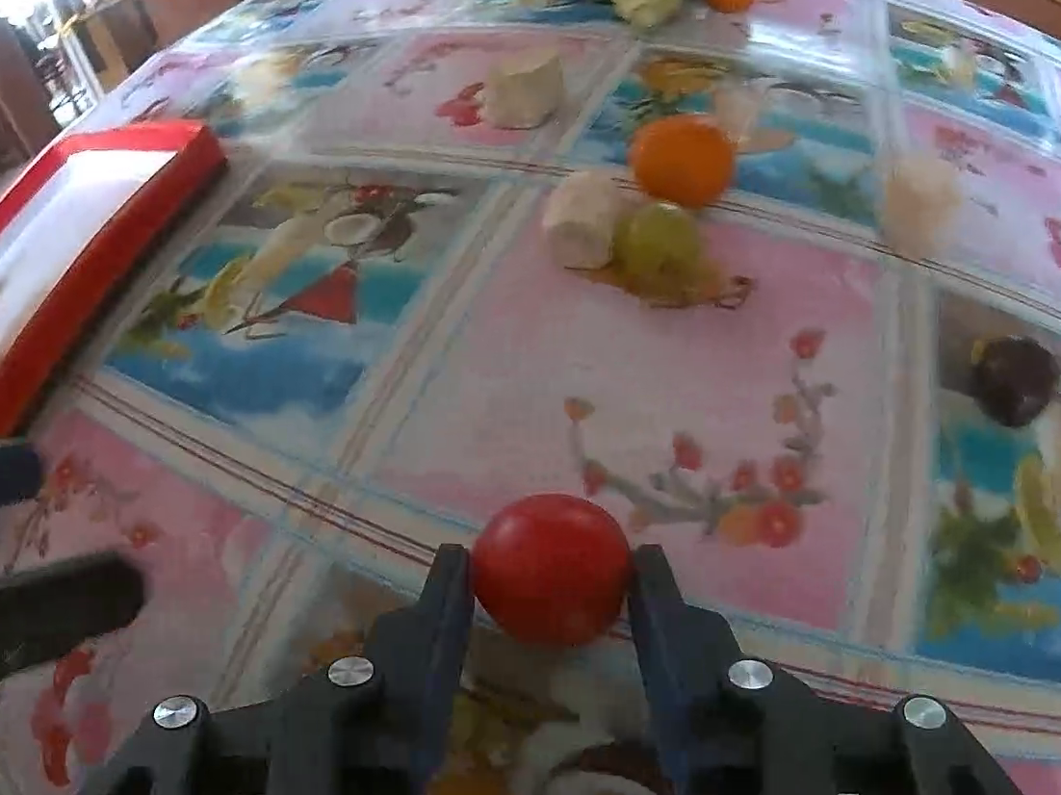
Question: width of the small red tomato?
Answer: About 1.2 in

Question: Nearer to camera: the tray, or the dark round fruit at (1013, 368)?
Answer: The dark round fruit

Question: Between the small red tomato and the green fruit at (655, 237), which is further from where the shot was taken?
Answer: The green fruit

